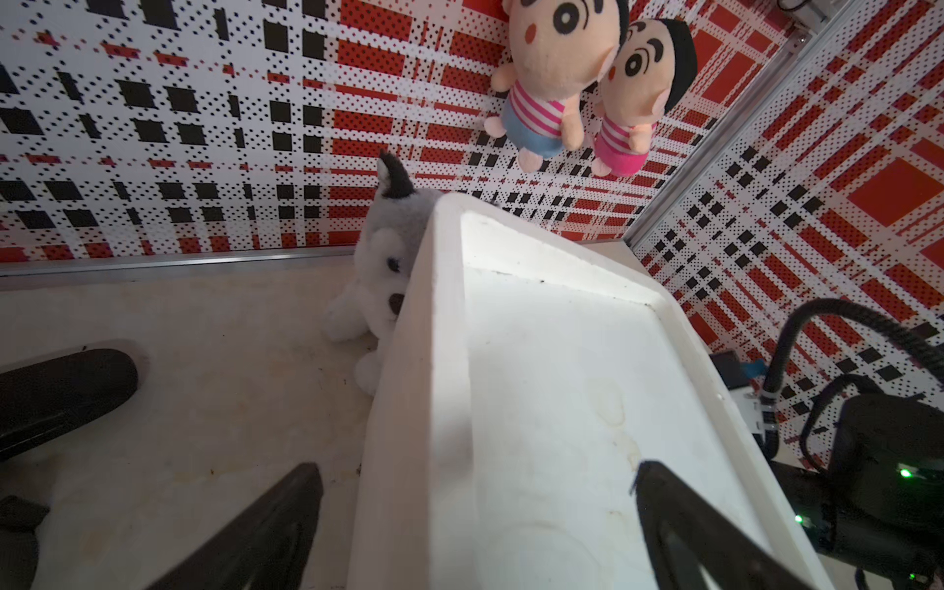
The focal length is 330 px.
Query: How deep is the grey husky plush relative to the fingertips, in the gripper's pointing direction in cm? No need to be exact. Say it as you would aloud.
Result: twenty centimetres
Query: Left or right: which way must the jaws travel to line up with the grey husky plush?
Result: left
